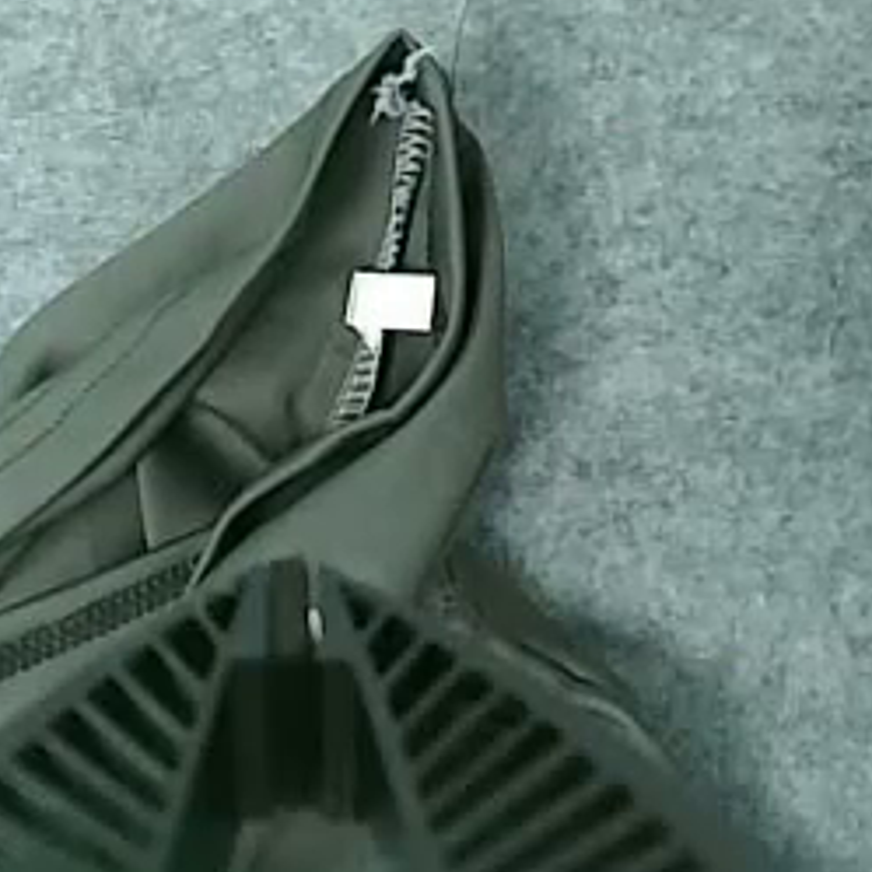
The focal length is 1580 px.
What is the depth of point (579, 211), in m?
0.333
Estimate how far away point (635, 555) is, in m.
0.316
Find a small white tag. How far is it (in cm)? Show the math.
Location: (383, 299)
Edge pixels: (349, 308), (433, 313)
Size in the image = √((433 - 349)² + (313 - 308)²) = 84 px
Actual size ≈ 1.6 cm
Depth = focal length · actual size / size in the image = 1580 · 1.6 / 84 = 30.1 cm
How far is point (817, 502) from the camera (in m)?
0.313
